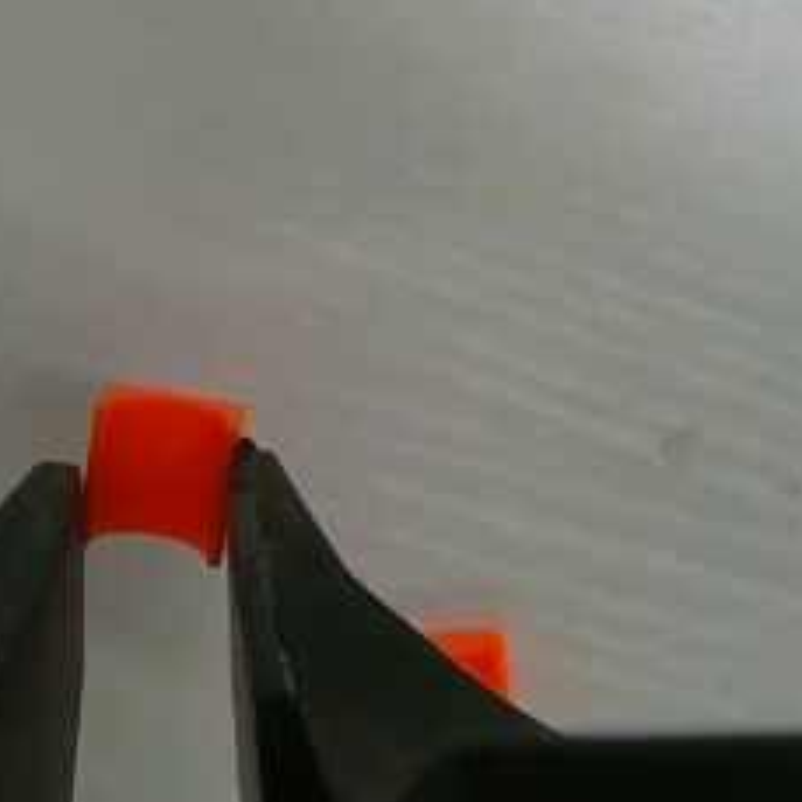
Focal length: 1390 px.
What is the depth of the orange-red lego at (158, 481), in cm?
16.4
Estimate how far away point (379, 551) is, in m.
0.18
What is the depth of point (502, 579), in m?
0.18
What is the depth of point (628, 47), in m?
0.17
